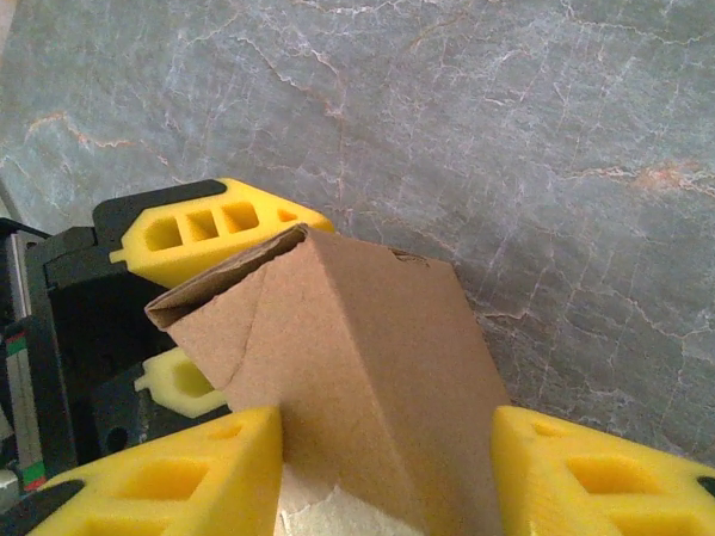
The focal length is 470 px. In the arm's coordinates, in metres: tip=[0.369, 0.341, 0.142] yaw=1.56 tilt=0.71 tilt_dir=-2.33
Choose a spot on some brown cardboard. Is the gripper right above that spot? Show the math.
Brown cardboard: pixel (351, 333)
Going straight down, the gripper lands at: (388, 428)
Offset right in the image ≈ -0.002 m
Offset up in the image ≈ 0.020 m
Image right, in the arm's axes = (cos(yaw), sin(yaw)) = (cos(1.56), sin(1.56)) = (0.011, 1.000)
Image up, in the arm's axes = (-sin(yaw), cos(yaw)) = (-1.000, 0.011)
Move = offset right × image right + offset up × image up = -0.002 × (0.011, 1.000) + 0.020 × (-1.000, 0.011) = (-0.020, -0.002) m
Goal = tip + move = (0.369, 0.341) + (-0.020, -0.002) = (0.349, 0.339) m
Length of the move = √((-0.020)² + (-0.002)²) = 0.02010 m
Lined up (within 0.02 m)? 0.02010 ≥ 0.02, so no
